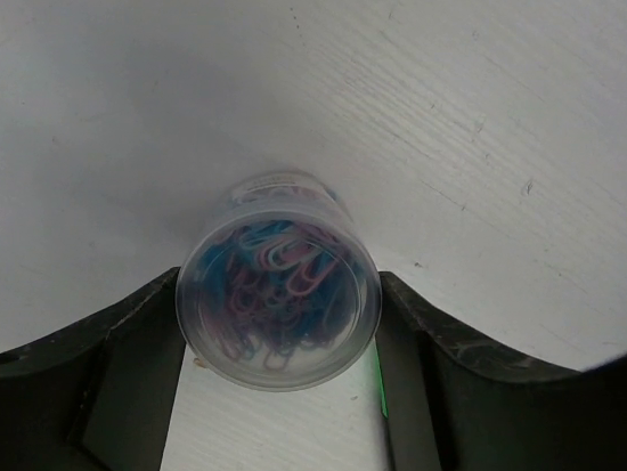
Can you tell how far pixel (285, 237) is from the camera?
12.8 centimeters

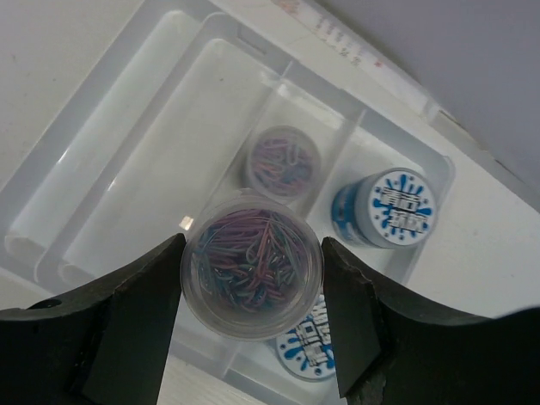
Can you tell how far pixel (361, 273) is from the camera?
9.9 centimeters

